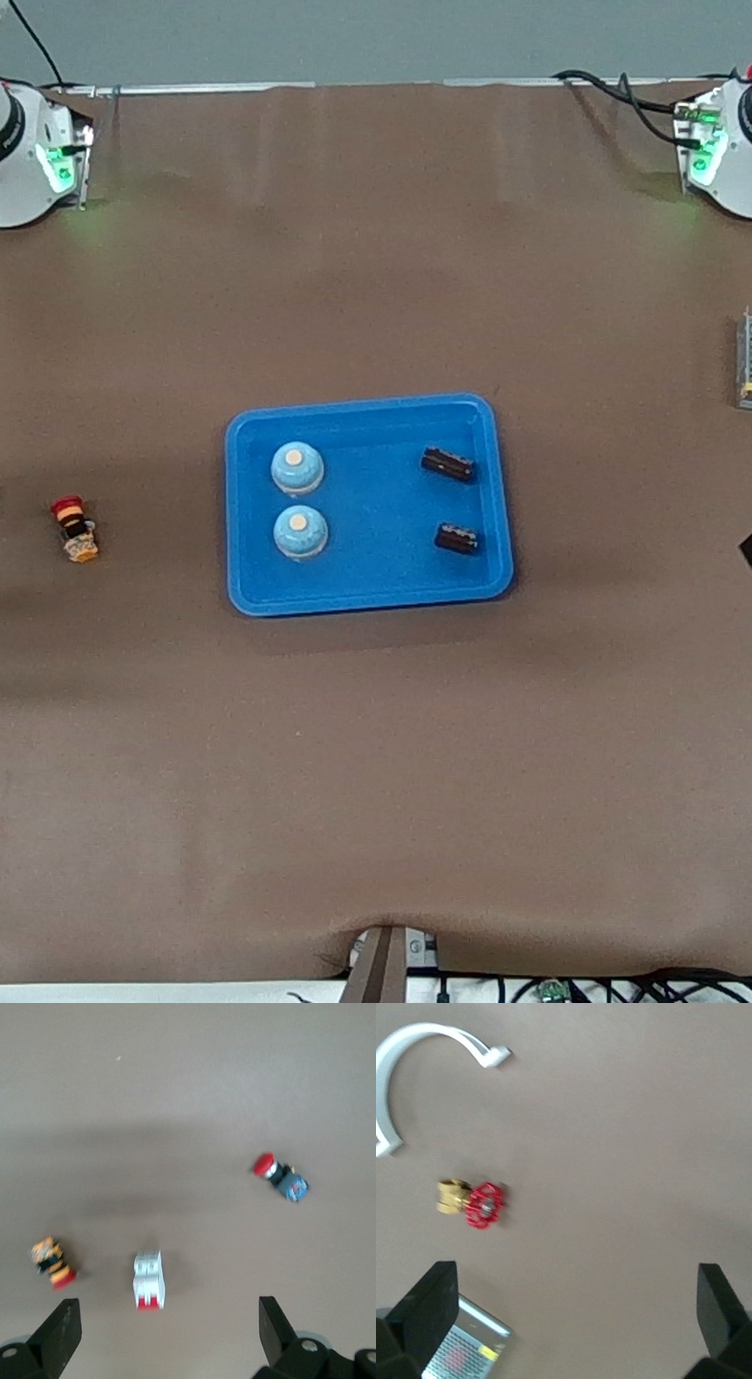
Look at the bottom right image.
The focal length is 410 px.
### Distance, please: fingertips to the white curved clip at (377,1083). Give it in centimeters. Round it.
41 centimeters

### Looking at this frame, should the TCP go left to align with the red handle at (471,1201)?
yes

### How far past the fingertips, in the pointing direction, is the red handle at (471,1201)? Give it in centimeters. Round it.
26 centimeters

